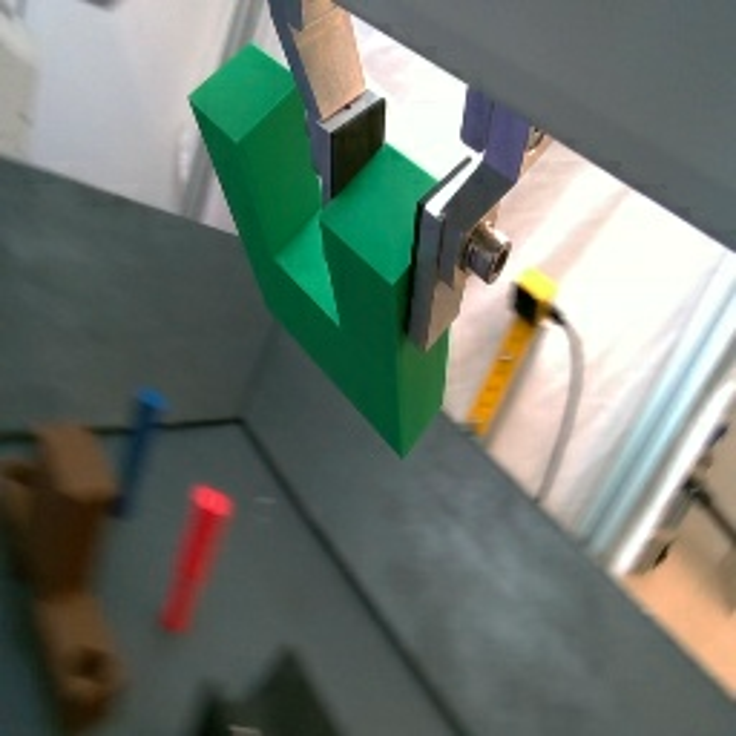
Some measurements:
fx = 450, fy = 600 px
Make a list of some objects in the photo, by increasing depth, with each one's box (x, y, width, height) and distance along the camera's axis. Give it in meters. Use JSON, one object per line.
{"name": "brown block", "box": [293, 9, 72, 112], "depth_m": 0.120}
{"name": "brown block", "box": [26, 426, 89, 172], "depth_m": 0.288}
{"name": "brown block", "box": [34, 592, 90, 138], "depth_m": 0.298}
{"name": "red cylinder", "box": [161, 486, 72, 146], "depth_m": 0.335}
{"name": "blue peg", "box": [112, 388, 55, 130], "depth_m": 0.388}
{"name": "black plastic part", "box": [512, 285, 28, 40], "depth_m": 0.577}

